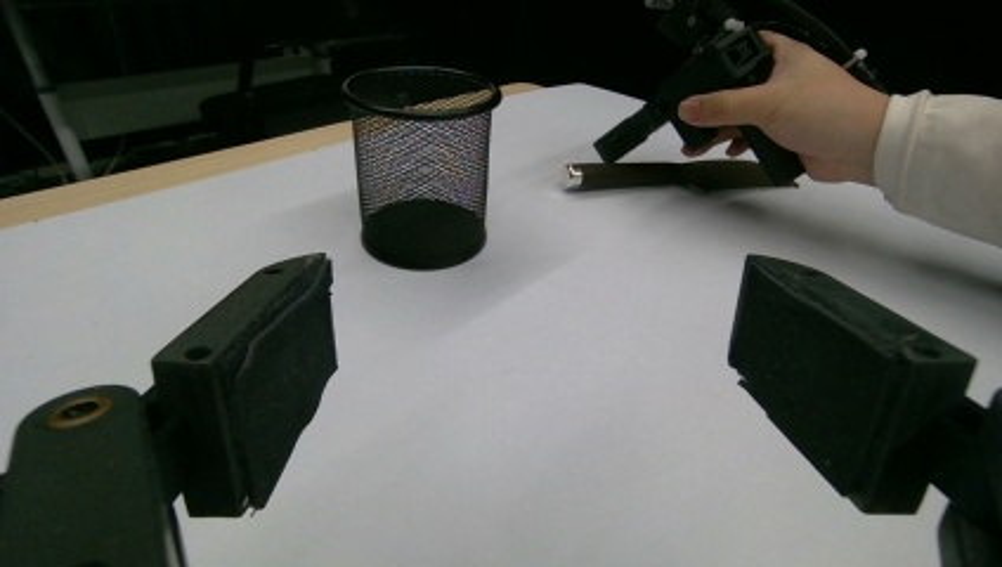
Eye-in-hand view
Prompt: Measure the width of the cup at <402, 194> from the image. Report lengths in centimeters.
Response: 7.4 cm.

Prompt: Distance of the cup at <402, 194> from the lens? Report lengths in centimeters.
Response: 28.8 cm.

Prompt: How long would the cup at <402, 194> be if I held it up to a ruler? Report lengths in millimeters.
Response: 127 mm.

